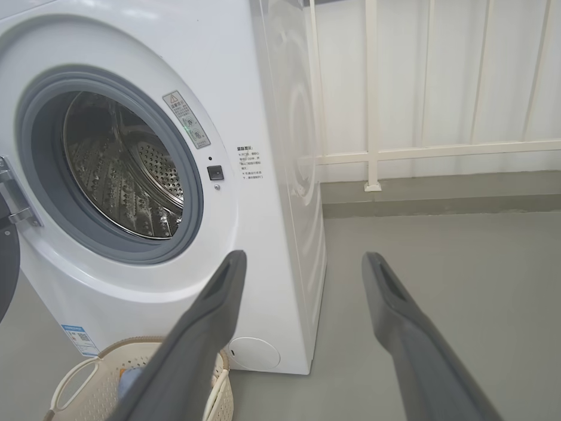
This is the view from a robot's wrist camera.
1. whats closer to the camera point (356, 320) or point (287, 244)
point (287, 244)
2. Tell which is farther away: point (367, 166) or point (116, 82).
point (367, 166)
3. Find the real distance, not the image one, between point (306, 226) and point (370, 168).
0.702 meters
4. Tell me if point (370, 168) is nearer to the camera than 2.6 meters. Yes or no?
yes
